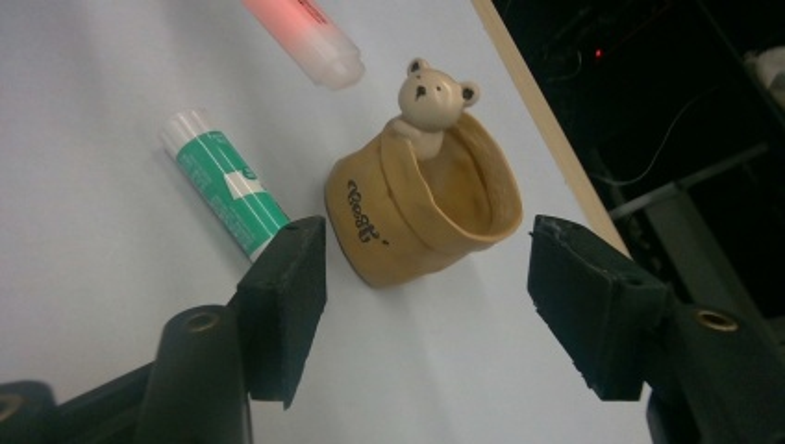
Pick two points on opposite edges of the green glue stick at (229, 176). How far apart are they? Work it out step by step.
Physical size ≈ 2.5 cm
Opposite edges: (201, 198), (247, 163)
Size in pixels = √((247 - 201)² + (198 - 163)²) = 58 px
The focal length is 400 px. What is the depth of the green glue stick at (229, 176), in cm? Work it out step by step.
Depth = focal length × physical size / size in pixels = 400 × 2.5 / 58 = 17.2 cm
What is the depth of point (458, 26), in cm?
41.4
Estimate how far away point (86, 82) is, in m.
0.184
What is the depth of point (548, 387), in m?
0.266
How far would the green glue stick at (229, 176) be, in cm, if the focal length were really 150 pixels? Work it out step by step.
Depth = focal length × physical size / size in pixels = 150 × 2.5 / 58 = 6.5 cm
